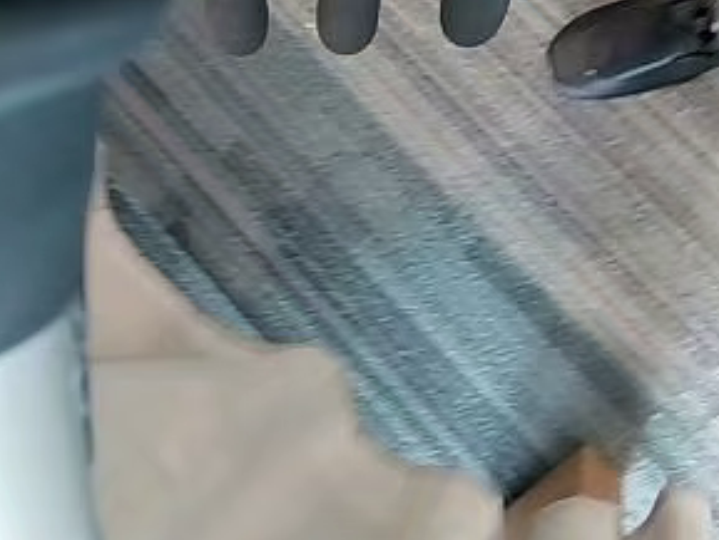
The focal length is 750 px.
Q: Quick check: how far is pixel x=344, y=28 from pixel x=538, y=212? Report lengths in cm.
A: 46.1cm
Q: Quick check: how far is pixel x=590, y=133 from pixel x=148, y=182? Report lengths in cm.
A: 39.6cm
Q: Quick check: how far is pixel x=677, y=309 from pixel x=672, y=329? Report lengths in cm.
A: 1.7cm
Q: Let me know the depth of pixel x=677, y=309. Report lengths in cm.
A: 60.8cm
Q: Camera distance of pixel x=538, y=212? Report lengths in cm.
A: 61.8cm
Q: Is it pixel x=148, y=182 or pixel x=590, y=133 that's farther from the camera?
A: Pixel x=148, y=182
